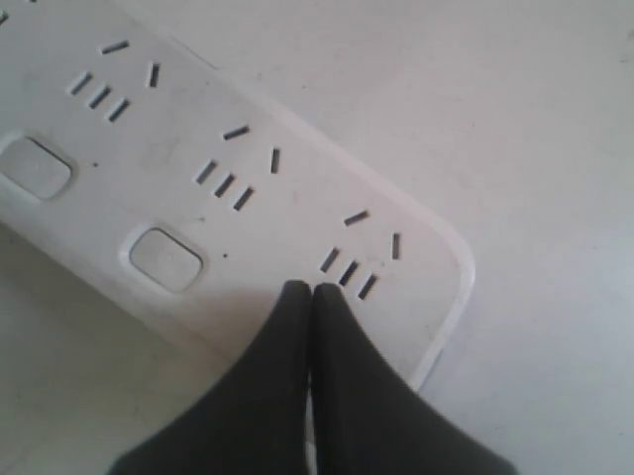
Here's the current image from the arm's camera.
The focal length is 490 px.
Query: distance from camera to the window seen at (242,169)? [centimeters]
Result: Not in the image.
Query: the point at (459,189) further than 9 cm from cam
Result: Yes.
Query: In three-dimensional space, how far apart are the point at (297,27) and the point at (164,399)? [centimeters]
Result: 12.8 cm.
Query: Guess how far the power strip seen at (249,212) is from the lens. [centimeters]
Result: 13.3 cm.
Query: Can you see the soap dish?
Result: No.
